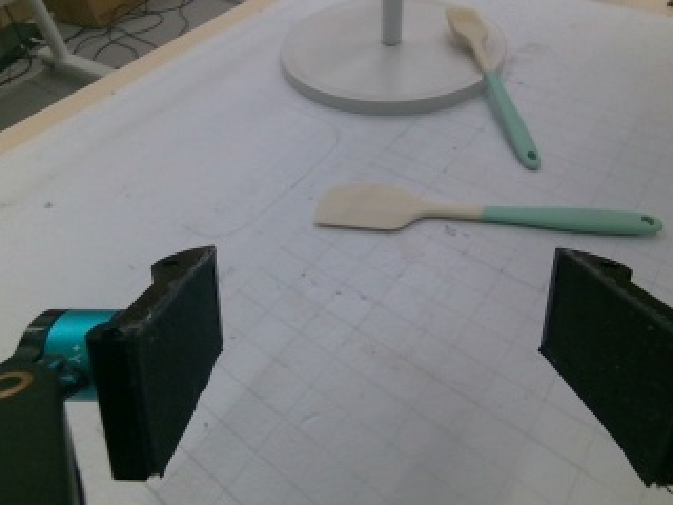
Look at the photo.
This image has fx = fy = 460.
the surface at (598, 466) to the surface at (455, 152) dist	21.7 cm
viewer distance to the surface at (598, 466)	19.3 cm
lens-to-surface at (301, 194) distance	31.6 cm
